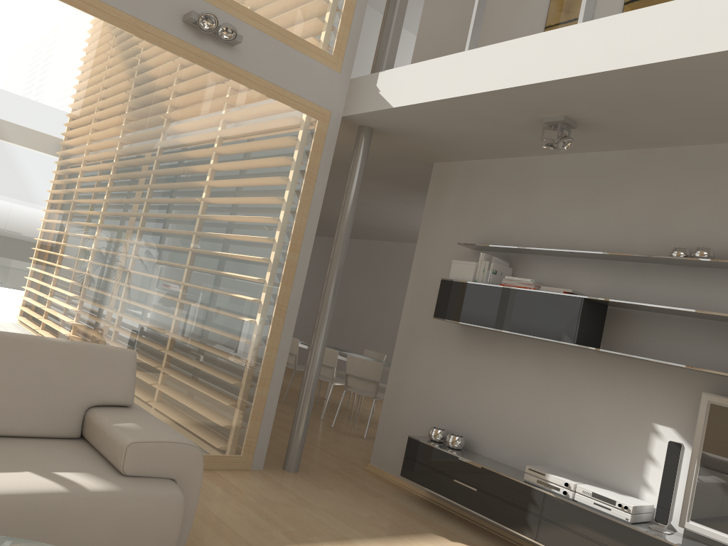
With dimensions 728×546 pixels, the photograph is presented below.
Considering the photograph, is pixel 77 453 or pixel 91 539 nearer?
pixel 91 539

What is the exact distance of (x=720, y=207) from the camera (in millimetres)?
3661

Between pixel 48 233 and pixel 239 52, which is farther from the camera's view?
pixel 239 52

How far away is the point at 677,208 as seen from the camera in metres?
3.85

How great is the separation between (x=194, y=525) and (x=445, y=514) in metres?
1.94

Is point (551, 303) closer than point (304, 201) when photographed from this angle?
Yes

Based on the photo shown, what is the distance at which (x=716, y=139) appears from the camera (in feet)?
12.1

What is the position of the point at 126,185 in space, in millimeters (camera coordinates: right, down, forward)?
(-1439, -531, 3816)

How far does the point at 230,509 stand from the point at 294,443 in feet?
3.66

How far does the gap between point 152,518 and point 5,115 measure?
7.56ft

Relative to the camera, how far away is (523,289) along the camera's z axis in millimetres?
4202

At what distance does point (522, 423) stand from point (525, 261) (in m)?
1.15

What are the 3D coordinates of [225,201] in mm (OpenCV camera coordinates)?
(-935, -481, 4243)

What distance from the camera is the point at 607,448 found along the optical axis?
3862 millimetres

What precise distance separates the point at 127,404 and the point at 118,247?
117cm

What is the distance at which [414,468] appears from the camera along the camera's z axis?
4.59 m

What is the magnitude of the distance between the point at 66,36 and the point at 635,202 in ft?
11.7

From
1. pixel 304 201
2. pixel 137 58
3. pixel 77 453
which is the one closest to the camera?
pixel 77 453

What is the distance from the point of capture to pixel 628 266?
4005mm

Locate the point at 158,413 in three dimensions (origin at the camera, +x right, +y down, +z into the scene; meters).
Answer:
(-1.32, 0.91, 4.07)

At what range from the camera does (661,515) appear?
343cm

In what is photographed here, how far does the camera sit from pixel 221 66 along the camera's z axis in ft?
13.6

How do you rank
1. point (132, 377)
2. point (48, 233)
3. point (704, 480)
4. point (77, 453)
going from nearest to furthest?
point (77, 453), point (132, 377), point (704, 480), point (48, 233)
